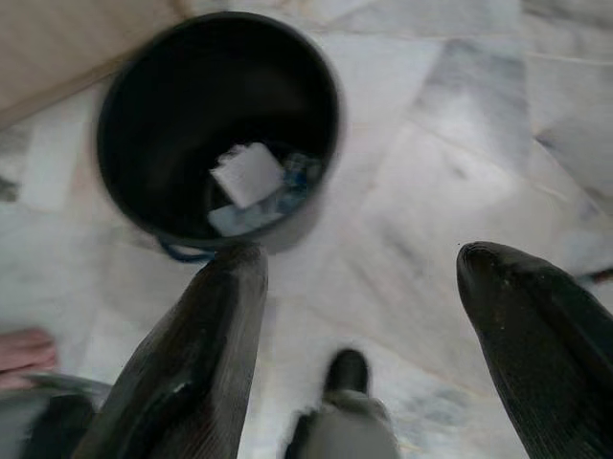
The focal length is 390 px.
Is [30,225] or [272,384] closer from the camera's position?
[272,384]

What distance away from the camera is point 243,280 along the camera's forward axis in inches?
2.92

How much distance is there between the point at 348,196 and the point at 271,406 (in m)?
0.377

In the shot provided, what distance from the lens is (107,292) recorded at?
715 millimetres

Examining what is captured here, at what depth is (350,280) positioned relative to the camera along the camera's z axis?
66.3 cm

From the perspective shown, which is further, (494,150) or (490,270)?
(494,150)

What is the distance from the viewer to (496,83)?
70.6 centimetres

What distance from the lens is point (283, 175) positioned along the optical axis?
0.684 meters

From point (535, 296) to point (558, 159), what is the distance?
73.4 cm

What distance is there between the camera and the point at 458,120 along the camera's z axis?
701mm

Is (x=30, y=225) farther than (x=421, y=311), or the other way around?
(x=30, y=225)

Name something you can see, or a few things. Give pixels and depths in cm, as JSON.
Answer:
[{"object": "pale crumpled scrap", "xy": [248, 174], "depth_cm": 68.0}]

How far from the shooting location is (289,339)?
25.75 inches

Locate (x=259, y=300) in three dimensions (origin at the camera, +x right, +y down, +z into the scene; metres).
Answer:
(-0.012, 0.017, 0.095)

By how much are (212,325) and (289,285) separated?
61.6 centimetres

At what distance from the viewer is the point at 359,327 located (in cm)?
64.6

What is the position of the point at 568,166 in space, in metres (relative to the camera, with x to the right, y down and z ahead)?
(0.449, -0.109, 0.667)

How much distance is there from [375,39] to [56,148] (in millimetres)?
693
